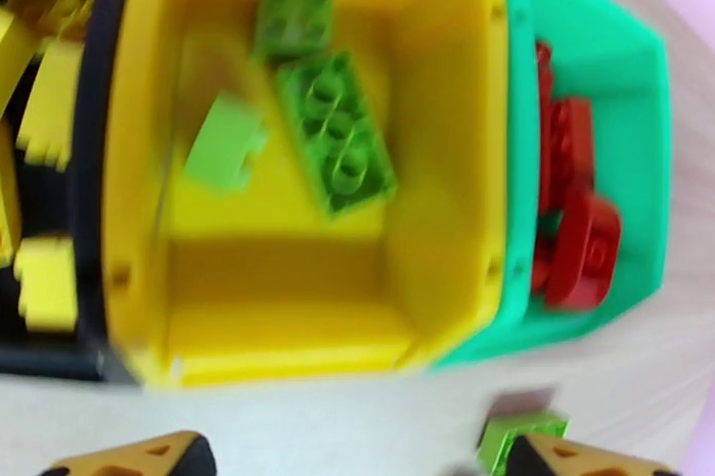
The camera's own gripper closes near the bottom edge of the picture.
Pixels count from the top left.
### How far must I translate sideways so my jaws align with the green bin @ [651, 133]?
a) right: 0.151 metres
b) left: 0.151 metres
a

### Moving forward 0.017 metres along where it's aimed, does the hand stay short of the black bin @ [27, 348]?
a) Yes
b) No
a

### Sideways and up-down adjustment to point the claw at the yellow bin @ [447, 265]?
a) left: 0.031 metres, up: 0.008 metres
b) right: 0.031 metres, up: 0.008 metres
b

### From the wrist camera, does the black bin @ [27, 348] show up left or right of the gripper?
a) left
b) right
a

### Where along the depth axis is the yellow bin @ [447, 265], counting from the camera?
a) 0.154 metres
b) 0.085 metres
a

